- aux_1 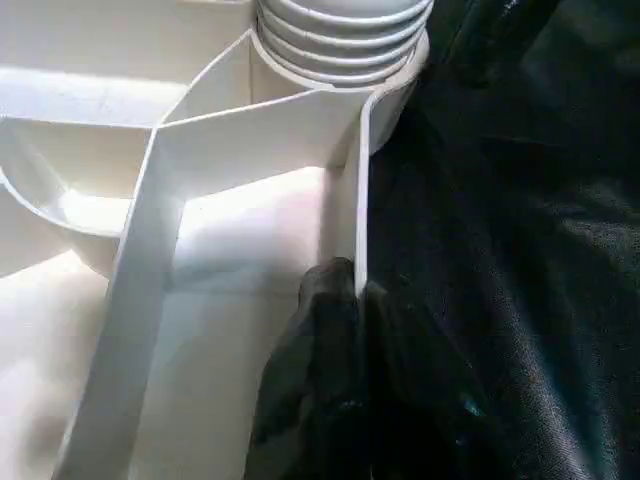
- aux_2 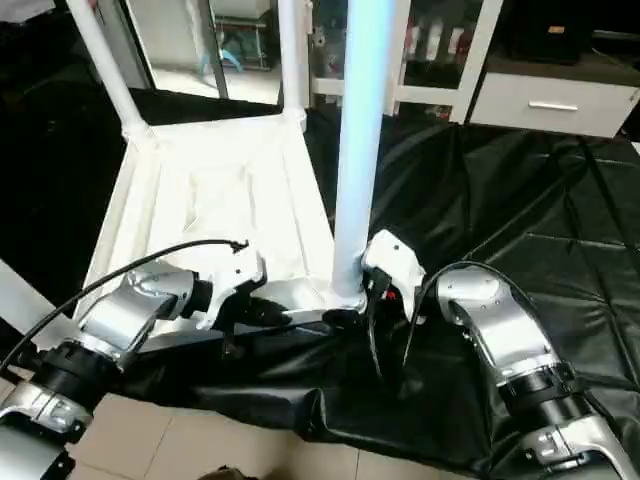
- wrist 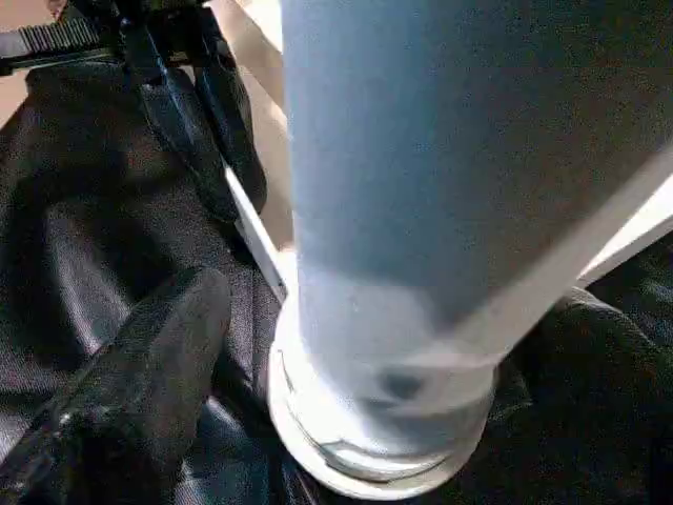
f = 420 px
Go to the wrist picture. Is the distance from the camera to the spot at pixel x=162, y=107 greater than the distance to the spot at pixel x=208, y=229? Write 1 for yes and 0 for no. 0
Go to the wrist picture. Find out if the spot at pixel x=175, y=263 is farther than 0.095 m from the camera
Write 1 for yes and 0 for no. 1
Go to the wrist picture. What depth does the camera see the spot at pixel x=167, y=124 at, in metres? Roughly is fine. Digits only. 0.18
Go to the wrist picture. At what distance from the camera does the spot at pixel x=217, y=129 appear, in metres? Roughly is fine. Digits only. 0.18
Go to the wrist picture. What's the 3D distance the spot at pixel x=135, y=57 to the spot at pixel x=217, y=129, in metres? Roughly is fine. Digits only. 0.04
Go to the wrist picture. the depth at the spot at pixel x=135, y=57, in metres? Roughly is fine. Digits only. 0.17
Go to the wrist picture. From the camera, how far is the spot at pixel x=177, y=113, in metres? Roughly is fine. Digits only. 0.17
